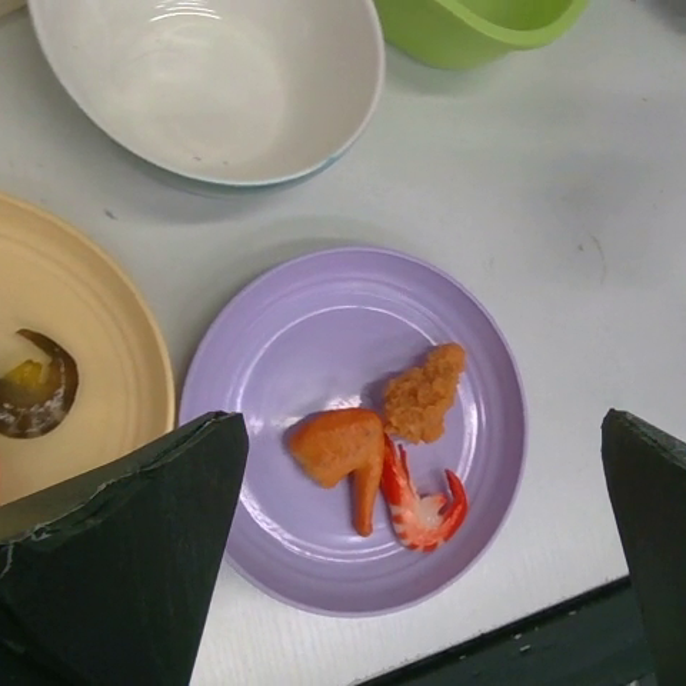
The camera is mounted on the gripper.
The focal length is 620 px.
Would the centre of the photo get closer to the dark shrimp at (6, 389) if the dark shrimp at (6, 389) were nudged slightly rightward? yes
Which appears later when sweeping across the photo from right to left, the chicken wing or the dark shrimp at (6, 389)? the dark shrimp
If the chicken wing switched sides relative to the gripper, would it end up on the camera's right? yes
